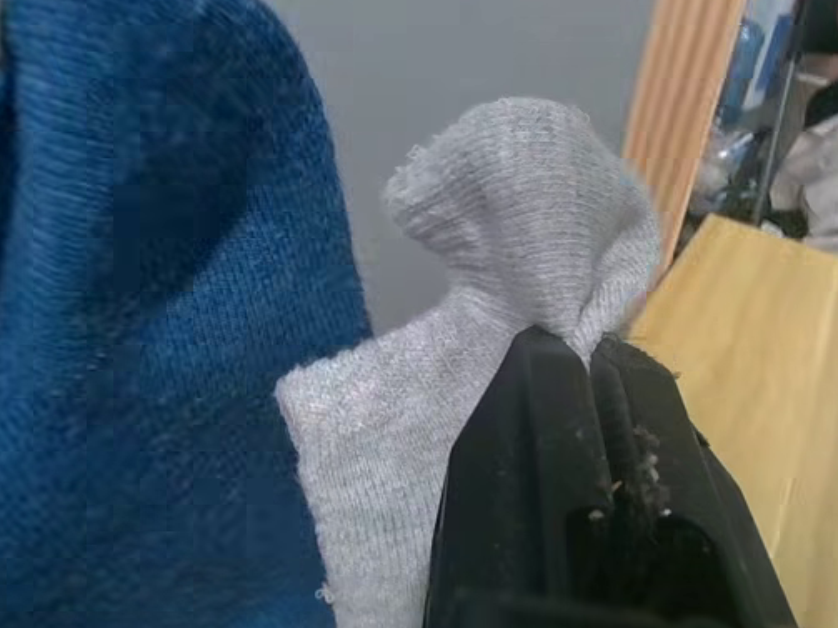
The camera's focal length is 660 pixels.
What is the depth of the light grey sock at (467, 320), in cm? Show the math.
True size ≈ 7.6 cm
Opposite edges: (327, 563), (585, 118)
Apparent size = √((585 − 327)² + (563 − 118)²) = 514 px
Depth = focal length × true size / apparent size = 660 × 7.6 / 514 = 9.8 cm
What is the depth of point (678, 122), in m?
0.388
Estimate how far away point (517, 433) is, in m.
0.069
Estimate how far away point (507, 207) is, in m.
0.095
